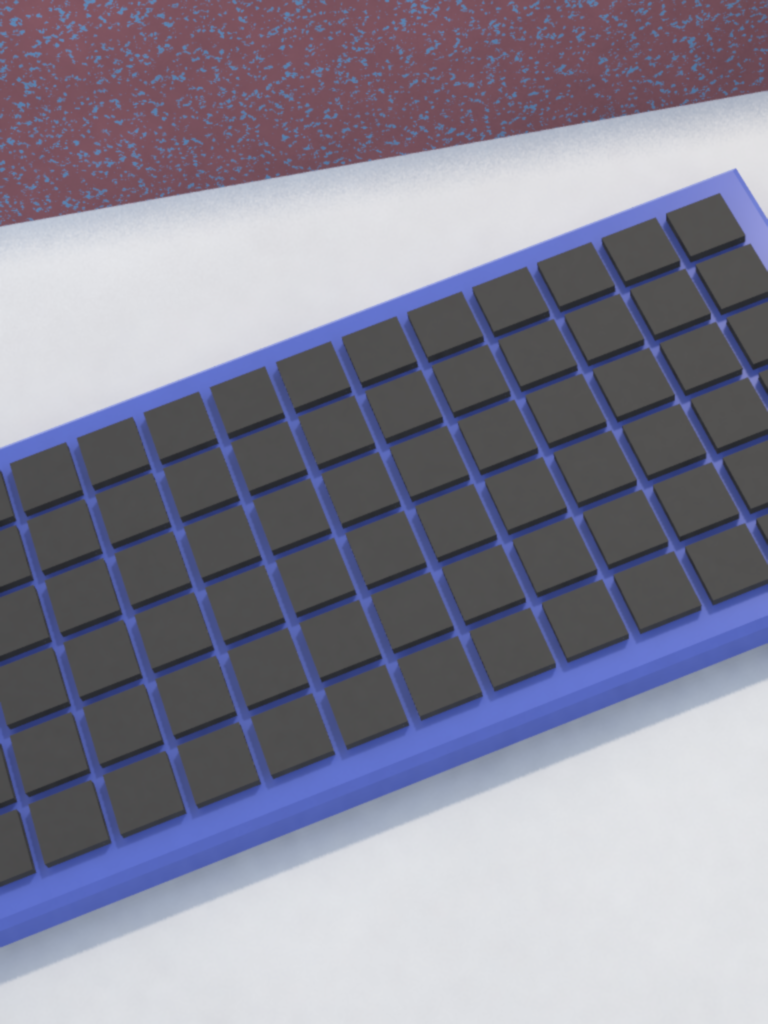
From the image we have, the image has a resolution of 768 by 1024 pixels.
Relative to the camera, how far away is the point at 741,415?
44.8cm

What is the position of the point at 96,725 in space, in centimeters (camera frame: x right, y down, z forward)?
(-7.0, 5.2, 43.1)

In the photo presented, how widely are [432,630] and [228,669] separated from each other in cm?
5.2

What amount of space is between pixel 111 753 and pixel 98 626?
0.036m

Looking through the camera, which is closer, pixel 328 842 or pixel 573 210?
pixel 328 842

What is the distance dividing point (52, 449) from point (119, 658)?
0.066m

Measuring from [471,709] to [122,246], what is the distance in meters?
0.189

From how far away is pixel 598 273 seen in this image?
0.475m

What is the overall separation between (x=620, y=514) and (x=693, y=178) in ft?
0.399

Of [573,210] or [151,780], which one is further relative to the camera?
[573,210]

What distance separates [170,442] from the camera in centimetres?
46.7

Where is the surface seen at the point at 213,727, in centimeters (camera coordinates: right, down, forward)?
(-4.2, 5.2, 43.0)

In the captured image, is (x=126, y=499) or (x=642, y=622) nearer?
(x=642, y=622)

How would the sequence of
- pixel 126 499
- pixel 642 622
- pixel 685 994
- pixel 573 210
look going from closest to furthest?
1. pixel 685 994
2. pixel 642 622
3. pixel 126 499
4. pixel 573 210

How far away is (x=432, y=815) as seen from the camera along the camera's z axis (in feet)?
1.399

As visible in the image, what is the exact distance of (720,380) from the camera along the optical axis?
456mm

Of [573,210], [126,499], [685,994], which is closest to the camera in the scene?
[685,994]

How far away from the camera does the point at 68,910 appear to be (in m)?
0.418

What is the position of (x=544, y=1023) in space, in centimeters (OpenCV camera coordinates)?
(3.6, 11.6, 39.9)

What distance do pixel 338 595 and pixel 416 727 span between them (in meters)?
0.040

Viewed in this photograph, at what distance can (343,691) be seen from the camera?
0.426m

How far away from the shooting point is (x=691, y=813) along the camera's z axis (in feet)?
1.372

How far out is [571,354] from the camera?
1.521 feet
